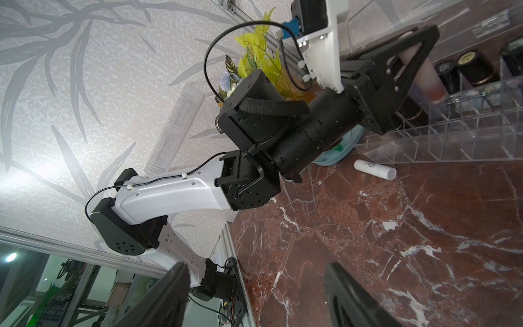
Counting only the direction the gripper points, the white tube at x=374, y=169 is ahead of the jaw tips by 0.206m.
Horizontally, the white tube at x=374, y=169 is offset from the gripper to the right.
